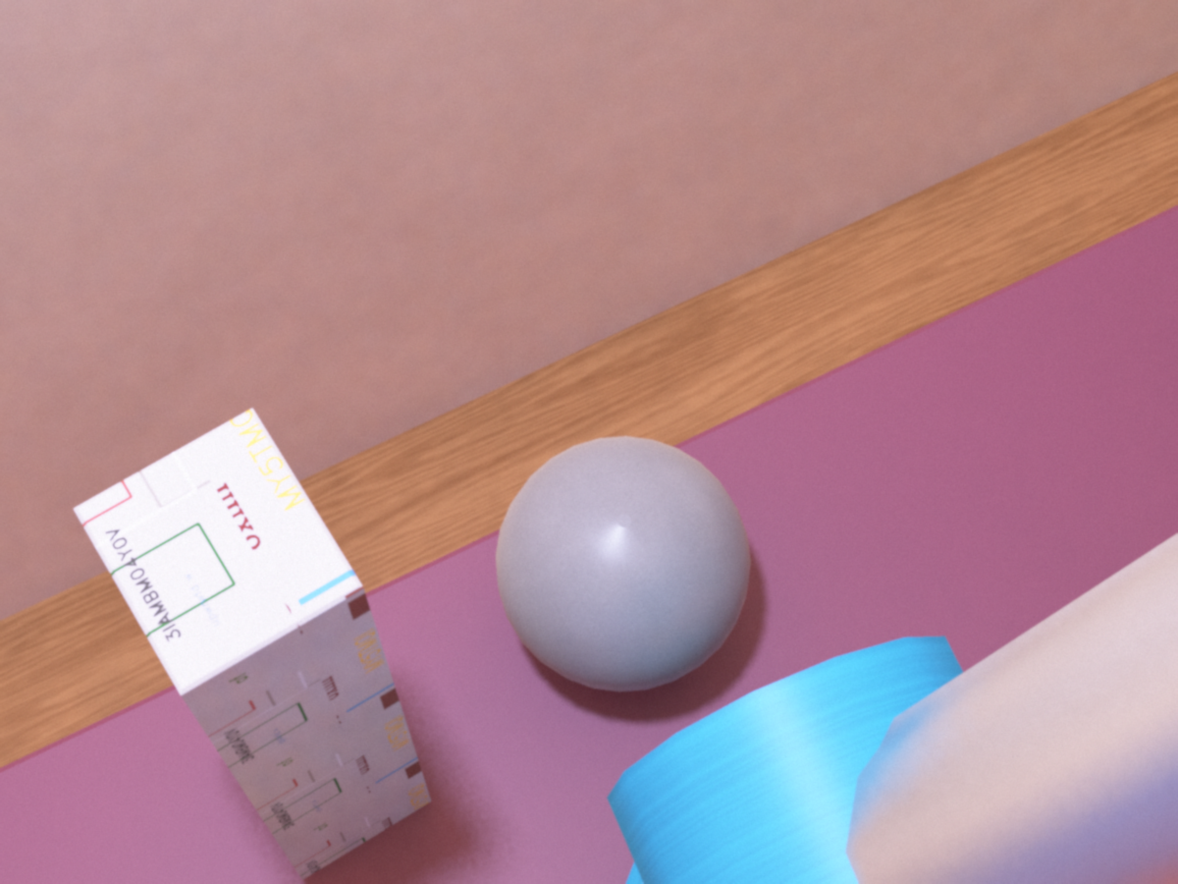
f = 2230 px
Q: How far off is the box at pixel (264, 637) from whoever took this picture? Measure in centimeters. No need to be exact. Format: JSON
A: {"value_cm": 42}
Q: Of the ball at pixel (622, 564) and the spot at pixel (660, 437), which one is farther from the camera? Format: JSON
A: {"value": "spot at pixel (660, 437)"}
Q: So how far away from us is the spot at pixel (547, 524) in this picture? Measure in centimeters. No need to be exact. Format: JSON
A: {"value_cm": 56}
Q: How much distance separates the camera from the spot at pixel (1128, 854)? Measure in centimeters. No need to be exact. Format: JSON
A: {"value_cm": 41}
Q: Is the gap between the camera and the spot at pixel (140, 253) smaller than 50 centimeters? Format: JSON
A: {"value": false}
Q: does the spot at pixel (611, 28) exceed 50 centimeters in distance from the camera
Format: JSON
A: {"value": true}
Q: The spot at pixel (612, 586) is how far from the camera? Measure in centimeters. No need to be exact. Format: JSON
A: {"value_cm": 55}
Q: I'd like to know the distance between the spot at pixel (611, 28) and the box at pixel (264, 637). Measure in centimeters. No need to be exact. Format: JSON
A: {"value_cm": 72}
